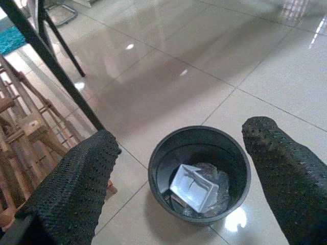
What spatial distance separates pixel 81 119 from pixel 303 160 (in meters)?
0.98

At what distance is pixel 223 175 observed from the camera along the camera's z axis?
2.087 ft

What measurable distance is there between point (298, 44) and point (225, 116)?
0.54 m

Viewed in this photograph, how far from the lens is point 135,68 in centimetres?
106.7

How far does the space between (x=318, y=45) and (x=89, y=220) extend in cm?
122.9

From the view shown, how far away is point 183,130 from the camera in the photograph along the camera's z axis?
61.9cm

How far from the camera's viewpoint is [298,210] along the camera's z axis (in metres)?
0.06

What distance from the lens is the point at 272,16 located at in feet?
3.65

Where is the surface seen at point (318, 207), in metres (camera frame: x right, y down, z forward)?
(0.049, 0.027, 0.067)

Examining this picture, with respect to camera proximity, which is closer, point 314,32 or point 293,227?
point 293,227

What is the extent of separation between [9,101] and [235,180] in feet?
1.95

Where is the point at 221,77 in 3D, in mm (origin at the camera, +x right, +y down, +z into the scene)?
(257, -208, 950)

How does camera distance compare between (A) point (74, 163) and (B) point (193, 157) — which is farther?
(B) point (193, 157)

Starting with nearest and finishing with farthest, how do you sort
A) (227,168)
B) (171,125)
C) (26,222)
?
(26,222), (227,168), (171,125)

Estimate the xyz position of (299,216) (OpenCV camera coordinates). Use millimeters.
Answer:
(39, 27, 60)

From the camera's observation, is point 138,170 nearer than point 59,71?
No

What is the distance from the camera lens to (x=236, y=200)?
48.5 cm

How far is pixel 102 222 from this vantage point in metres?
0.69

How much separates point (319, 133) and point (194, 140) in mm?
482

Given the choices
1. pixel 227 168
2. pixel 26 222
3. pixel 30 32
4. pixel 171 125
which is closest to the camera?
pixel 26 222

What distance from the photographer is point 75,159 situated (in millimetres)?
71

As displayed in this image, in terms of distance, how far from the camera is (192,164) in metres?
0.70

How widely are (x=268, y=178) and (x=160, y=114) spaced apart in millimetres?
824
